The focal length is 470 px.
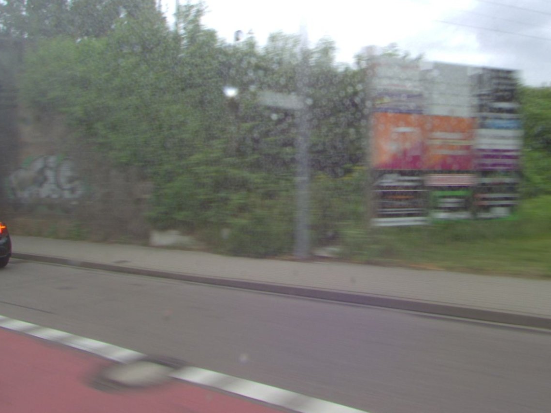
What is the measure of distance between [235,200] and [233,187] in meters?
0.94

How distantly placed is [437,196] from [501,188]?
69.8 inches

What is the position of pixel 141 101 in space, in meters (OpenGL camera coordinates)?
(-4.11, 3.13, -14.95)

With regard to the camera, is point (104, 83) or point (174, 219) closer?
point (174, 219)

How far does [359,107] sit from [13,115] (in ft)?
38.7

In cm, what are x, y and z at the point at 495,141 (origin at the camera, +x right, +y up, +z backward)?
(500, 143, -1035)

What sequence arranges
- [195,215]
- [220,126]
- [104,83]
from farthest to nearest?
[104,83] → [220,126] → [195,215]

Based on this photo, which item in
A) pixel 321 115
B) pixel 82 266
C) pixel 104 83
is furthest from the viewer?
pixel 321 115

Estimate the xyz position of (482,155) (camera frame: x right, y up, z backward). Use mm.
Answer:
(4645, 1099, -10287)

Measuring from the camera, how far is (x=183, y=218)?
38.6 ft

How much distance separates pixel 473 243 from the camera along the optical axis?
10.1m

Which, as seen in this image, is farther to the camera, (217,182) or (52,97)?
(52,97)

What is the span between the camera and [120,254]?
11.2 meters

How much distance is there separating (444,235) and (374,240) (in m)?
1.91

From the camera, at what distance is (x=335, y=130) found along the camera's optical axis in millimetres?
16213

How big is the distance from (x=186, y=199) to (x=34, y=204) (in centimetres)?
651

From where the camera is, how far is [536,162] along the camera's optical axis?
1715cm

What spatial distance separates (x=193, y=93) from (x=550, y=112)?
1449 centimetres

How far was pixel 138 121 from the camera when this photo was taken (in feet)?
45.6

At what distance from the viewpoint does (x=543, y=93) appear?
76.3ft

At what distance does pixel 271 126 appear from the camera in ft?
47.9

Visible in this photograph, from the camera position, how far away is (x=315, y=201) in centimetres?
1083

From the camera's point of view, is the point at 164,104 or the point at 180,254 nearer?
the point at 180,254
